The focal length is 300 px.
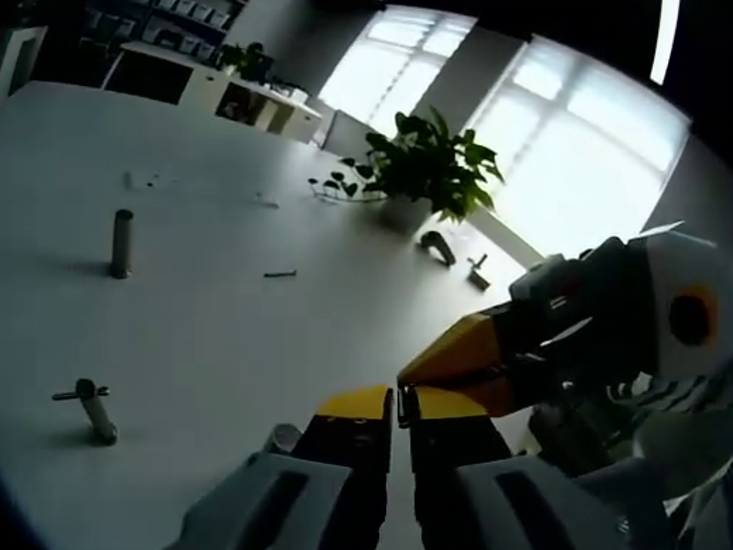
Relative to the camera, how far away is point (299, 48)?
397.5 cm

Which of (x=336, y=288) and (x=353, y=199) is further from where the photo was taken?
(x=353, y=199)

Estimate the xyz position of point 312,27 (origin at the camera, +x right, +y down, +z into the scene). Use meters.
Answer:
(-1.085, -4.251, 3.825)

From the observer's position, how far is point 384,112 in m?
3.019

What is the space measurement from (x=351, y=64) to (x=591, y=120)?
3.094 meters

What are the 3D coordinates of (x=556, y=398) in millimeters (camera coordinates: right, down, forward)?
(89, 62, 114)

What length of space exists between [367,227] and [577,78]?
2.546 m

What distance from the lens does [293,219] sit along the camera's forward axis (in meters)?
0.541

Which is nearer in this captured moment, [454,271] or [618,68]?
[454,271]

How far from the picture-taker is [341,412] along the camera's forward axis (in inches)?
3.62

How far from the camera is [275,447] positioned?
0.147 m

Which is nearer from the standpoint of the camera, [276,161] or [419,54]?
[276,161]

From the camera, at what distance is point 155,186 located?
1.183 ft

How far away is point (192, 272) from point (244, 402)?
16.0 centimetres

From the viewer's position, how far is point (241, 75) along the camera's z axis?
2577 millimetres

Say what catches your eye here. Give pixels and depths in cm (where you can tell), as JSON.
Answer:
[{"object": "loose cotter pin", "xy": [279, 272], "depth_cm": 38.9}, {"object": "potted plant", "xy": [424, 165], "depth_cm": 75.5}, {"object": "bare pin", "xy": [123, 243]}]

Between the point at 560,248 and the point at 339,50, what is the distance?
12.923 feet

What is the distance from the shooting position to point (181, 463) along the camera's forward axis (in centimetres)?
14.5
